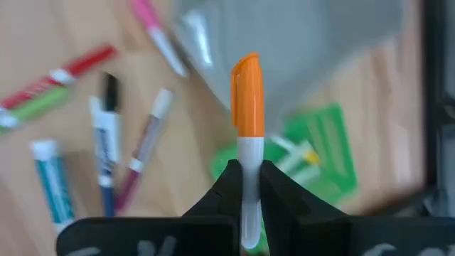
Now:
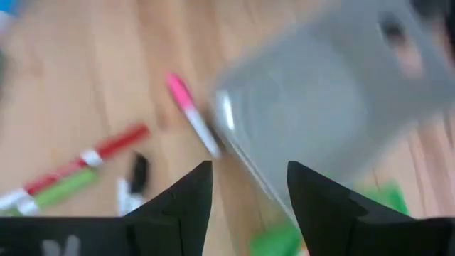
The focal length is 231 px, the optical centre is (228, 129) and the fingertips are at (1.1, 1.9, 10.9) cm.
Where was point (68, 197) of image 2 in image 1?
[45, 112]
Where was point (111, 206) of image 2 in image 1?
[86, 120]
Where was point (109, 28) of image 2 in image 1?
out of view
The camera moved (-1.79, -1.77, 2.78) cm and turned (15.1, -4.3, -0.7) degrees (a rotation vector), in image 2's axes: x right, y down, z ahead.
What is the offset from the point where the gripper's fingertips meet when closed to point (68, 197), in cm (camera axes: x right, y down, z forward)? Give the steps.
Match in image 1: (45, 112)
Lens distortion: small
Without the rotation = (45, 112) rotated by (-15.1, 4.3, 0.7) degrees = (69, 171)
Shift in y = 171 - 197 = -26 px
Pixels from centre = 171 - 129 = 42 px
Depth = (focal length · move down - pixels from centre · move ahead) / shift = (231 · (-1.77) - 42 · 2.78) / (-26) = (-408.87 - 116.76) / (-26) = -525.63 / (-26) = 20.2 cm
Right of the camera = (x - centre x) · depth / focal length = (68 - 228) · 20.2 / 231 = -14.0 cm
Down from the camera = (y - centre y) · depth / focal length = (197 - 129) · 20.2 / 231 = 5.9 cm
Offset = (right, down, depth) - fingertips = (-14.0, 5.9, 20.2) - (1.1, 1.9, 10.9) = (-15.1, 4.0, 9.3) cm
Between the fingers? no
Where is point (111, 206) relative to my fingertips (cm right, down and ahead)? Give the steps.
Match in image 1: (86, 120)
Lens distortion: small
Without the rotation = (86, 120) rotated by (-15.1, 4.3, 0.7) degrees = (106, 179)
Shift in y = 179 - 206 = -27 px
Pixels from centre = 179 - 129 = 50 px
Depth = (focal length · move down - pixels from centre · move ahead) / shift = (231 · (-1.77) - 50 · 2.78) / (-27) = (-408.87 - 139) / (-27) = -547.87 / (-27) = 20.3 cm
Right of the camera ≈ -10.4 cm
Down from the camera ≈ 6.9 cm
Offset = (right, down, depth) - fingertips = (-10.4, 6.9, 20.3) - (1.1, 1.9, 10.9) = (-11.5, 5.0, 9.4) cm
Between the fingers? no
